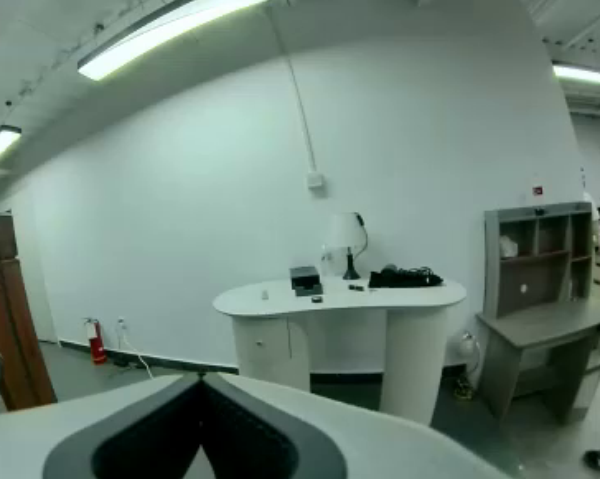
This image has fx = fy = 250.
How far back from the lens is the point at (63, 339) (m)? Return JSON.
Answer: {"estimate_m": 1.9}
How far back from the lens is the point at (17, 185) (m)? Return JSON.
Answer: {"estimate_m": 1.8}
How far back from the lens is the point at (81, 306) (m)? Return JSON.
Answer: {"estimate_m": 1.8}
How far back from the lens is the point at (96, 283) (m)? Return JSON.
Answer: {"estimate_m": 1.7}
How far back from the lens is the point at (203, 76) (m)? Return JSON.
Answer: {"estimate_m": 1.5}
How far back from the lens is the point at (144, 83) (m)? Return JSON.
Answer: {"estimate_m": 1.5}
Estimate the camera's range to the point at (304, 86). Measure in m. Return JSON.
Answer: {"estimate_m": 1.5}
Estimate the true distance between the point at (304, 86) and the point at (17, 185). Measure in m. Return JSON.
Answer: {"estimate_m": 3.5}
